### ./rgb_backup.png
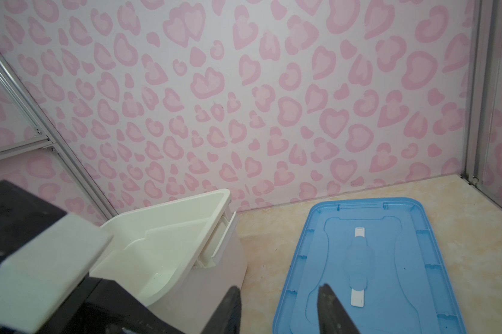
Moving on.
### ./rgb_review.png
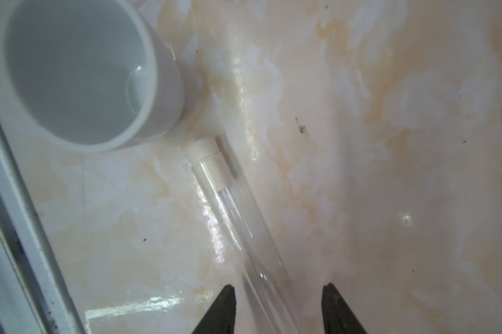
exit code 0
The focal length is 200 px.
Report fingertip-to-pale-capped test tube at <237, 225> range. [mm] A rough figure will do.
36 millimeters.

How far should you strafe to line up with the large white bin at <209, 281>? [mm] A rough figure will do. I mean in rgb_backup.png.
Something like 98 millimeters left.

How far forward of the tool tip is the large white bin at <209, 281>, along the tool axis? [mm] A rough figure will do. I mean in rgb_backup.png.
Close to 145 millimeters.

